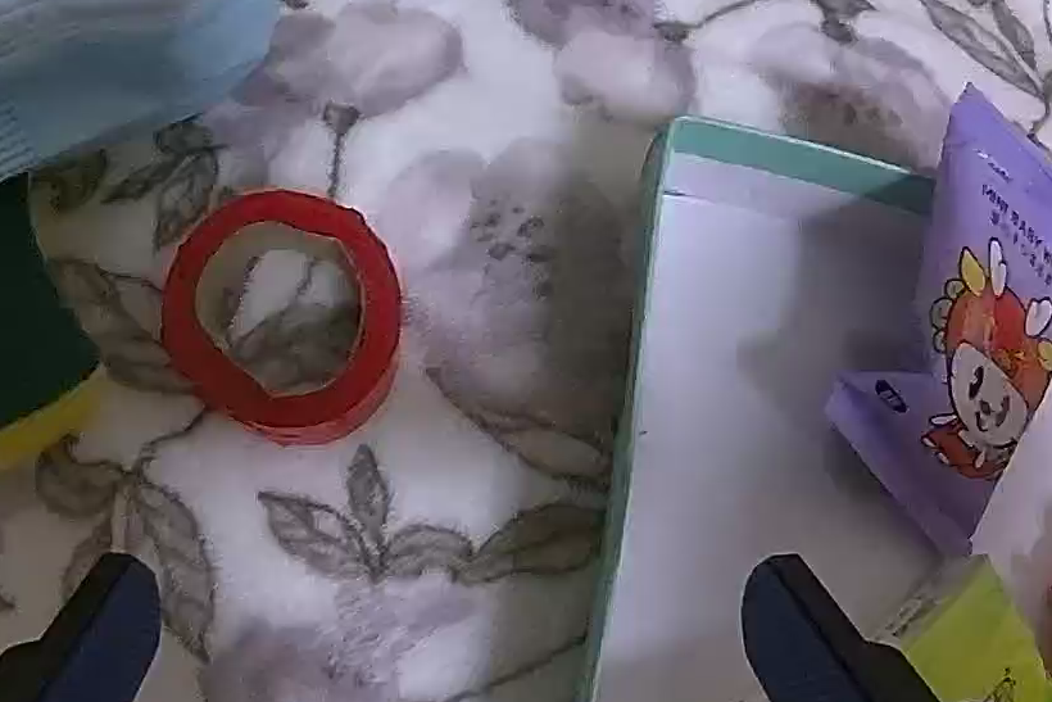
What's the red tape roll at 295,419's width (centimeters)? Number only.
5.3
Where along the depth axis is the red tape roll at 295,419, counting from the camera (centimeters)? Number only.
16.1
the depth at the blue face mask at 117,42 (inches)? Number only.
5.8
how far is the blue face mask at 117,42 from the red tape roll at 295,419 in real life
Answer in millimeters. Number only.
89
